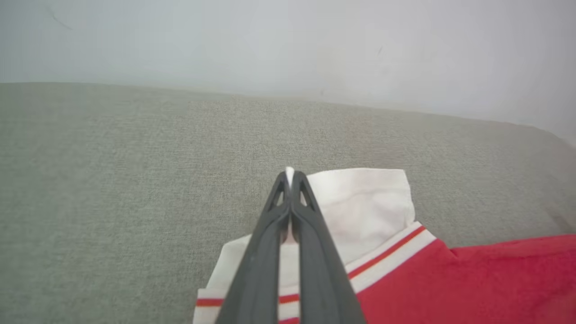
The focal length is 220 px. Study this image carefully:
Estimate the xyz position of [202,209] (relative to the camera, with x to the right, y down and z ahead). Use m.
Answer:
(-0.058, 0.036, 0.151)

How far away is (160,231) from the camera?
0.447 ft

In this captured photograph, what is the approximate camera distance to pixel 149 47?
353 mm

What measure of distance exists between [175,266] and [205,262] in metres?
0.017

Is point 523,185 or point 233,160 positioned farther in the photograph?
point 523,185

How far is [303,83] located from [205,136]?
0.285m

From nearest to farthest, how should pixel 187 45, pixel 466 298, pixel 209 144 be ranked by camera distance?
pixel 466 298 → pixel 209 144 → pixel 187 45

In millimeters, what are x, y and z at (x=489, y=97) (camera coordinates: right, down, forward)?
(495, -145, 509)

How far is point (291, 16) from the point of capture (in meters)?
0.347

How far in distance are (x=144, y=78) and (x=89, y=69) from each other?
0.088 metres

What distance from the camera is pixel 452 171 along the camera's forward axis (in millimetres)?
227

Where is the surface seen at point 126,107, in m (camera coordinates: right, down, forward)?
(-0.162, -0.051, 0.220)

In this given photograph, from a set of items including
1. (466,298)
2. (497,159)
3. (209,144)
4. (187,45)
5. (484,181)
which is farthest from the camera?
(187,45)

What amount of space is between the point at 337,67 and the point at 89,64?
1.433 ft

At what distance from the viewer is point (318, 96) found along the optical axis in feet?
1.501

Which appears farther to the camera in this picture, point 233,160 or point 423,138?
point 423,138

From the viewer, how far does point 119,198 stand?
0.148 metres

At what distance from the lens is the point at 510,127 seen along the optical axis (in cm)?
36.1

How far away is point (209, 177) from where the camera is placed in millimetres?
171

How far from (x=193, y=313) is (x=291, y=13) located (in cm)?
39.2

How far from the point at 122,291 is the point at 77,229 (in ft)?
0.172

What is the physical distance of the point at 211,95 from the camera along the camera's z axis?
262 mm

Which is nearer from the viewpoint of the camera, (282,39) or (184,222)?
(184,222)
